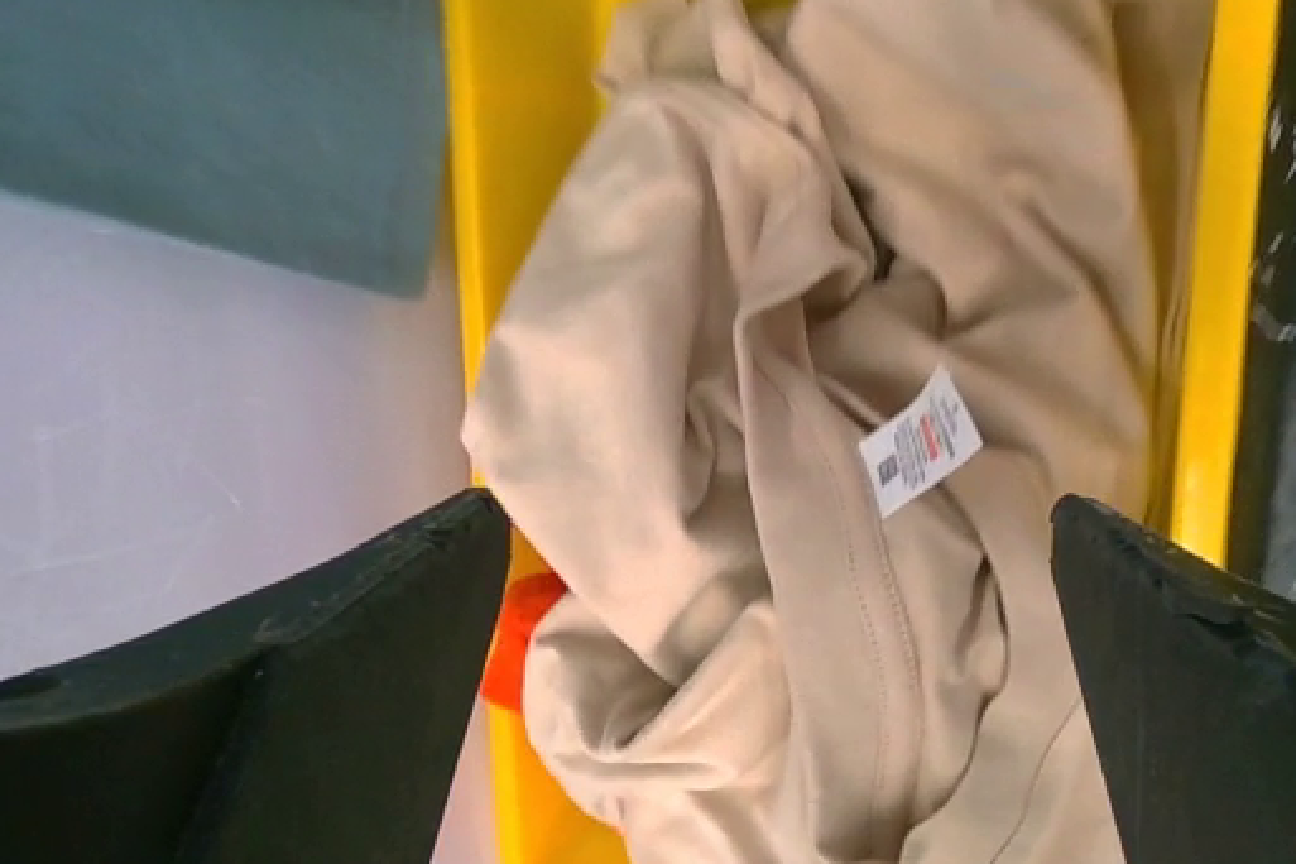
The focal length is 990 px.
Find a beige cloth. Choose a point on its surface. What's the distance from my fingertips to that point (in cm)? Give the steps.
Where the fingertips would meet: at (779, 509), depth ≈ 14.9 cm
Beige cloth: at (814, 698), depth ≈ 23.0 cm
Forward = object depth - fingertip depth = 23.0 - 14.9 = 8.1 cm
Right of the fingertips ≈ 0.7 cm
Down from the fingertips ≈ 5.5 cm
Distance = √(forward² + right² + down²) = √(8.1² + 0.7² + 5.5²) = 9.8 cm
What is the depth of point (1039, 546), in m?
0.242
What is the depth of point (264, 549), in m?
0.302
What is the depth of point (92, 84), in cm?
24.5
